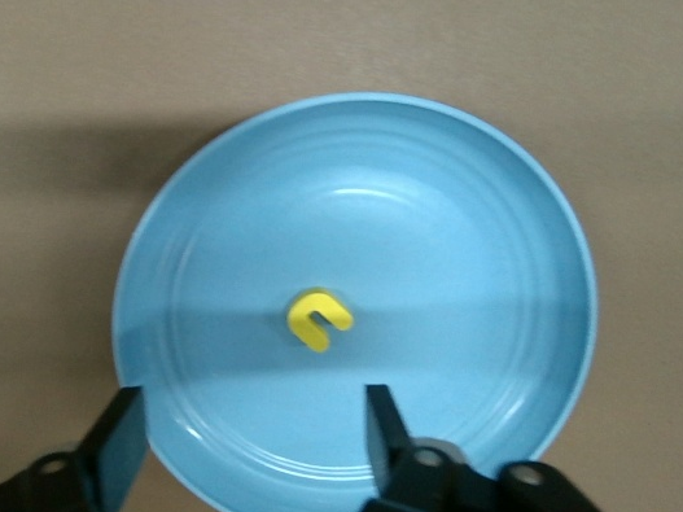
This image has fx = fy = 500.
<question>Give me the fingertip distance to the blue plate at 390,201.
a: 29 mm
b: 98 mm
c: 53 mm
d: 15 mm</question>
<answer>b</answer>
